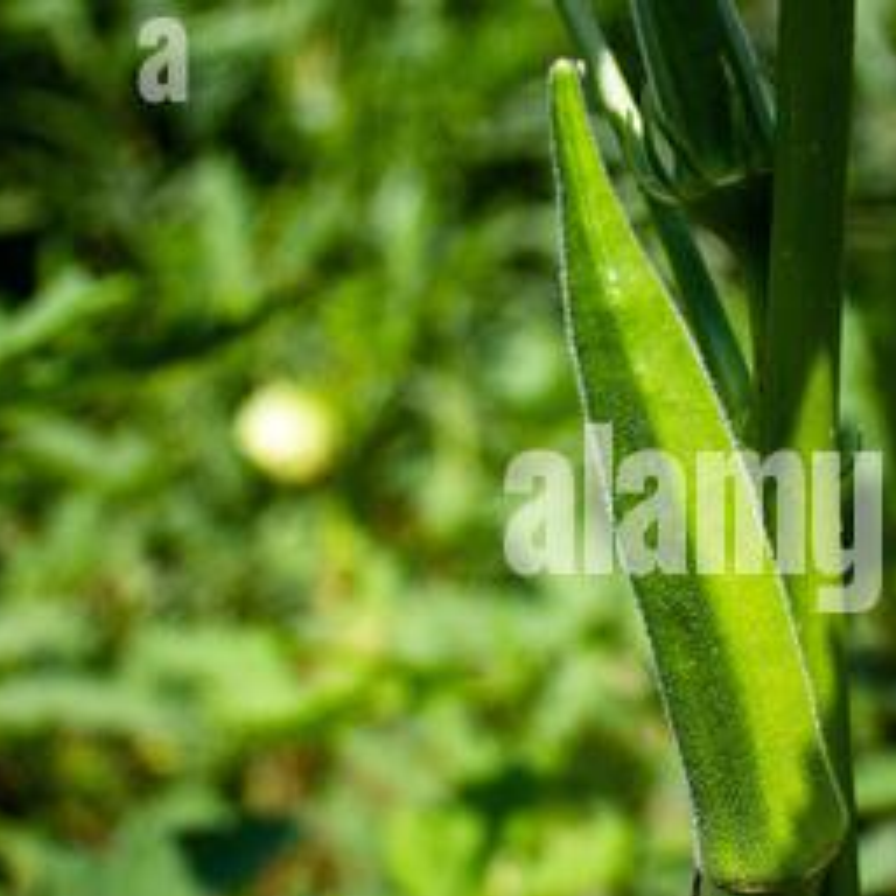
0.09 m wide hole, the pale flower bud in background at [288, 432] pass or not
Yep.
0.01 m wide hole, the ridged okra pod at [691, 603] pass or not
Nope.
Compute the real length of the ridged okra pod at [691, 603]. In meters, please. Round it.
0.13 m.
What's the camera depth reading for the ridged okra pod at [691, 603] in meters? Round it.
0.45 m.
